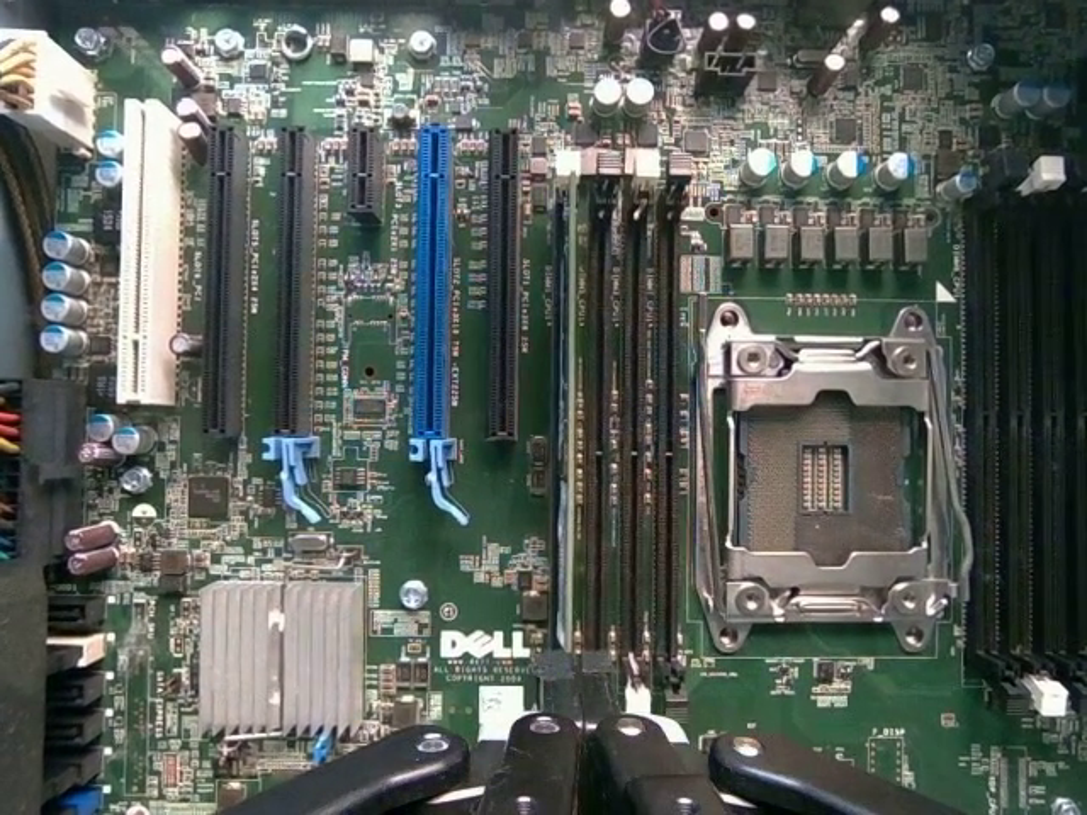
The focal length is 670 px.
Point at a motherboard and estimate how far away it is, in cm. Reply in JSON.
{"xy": [512, 340], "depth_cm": 19.5}
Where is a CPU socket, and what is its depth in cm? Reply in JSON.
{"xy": [824, 466], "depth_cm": 19.8}
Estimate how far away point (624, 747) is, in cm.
9.1
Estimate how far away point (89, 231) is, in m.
0.20
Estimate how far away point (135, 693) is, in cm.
19.6
